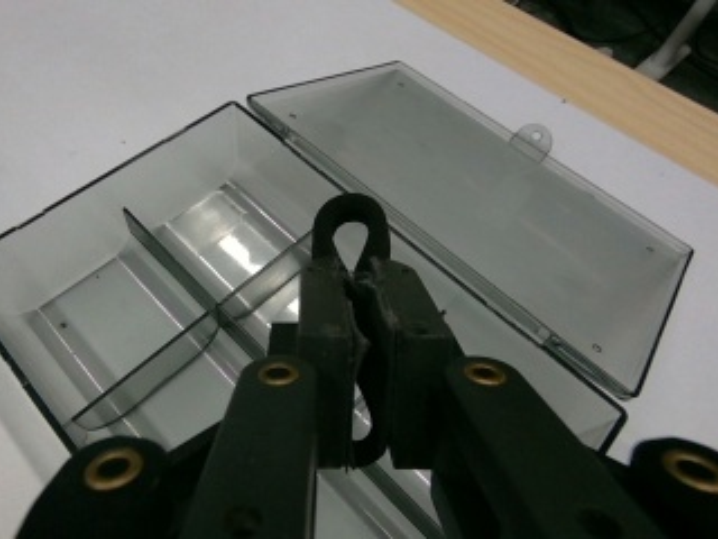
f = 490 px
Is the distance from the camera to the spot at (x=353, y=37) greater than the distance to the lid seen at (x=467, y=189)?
Yes.
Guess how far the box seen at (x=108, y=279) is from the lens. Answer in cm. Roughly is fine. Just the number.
20
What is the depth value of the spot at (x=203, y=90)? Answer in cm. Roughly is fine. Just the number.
26
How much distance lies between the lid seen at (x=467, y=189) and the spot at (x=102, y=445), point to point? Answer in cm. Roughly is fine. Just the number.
22
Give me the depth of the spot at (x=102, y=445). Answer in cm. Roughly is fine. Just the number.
6
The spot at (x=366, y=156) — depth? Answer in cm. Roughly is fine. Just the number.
25
